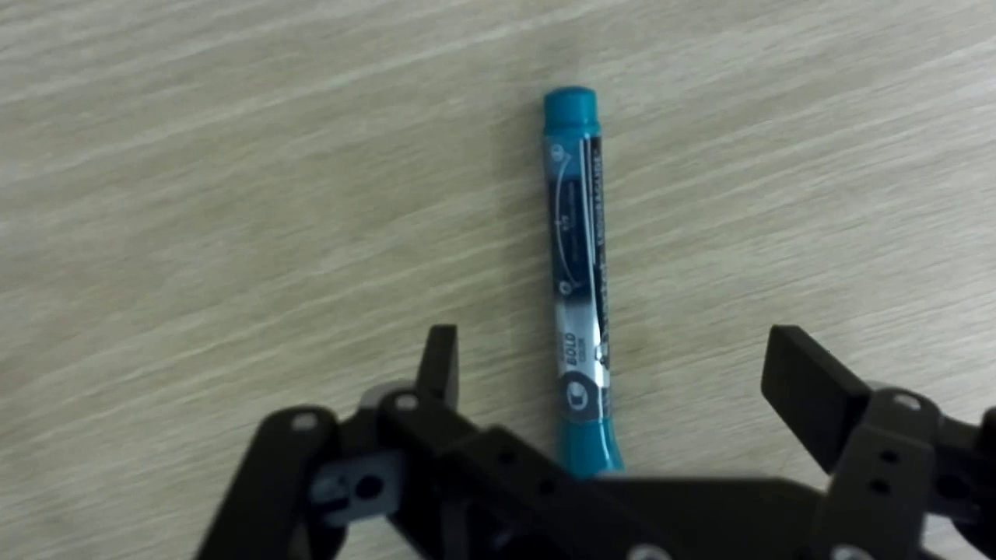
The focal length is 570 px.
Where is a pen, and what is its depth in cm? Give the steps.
Location: (576, 249)
Edges: (553, 283), (605, 279)
Span in the image = √((605 − 553)² + (283 − 279)²) = 52 px
Real span ≈ 1.5 cm
Depth = focal length × real span ÷ span in the image = 570 × 1.5 ÷ 52 = 16.4 cm
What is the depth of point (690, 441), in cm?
19.8
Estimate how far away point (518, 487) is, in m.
0.085
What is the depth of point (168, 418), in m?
0.182
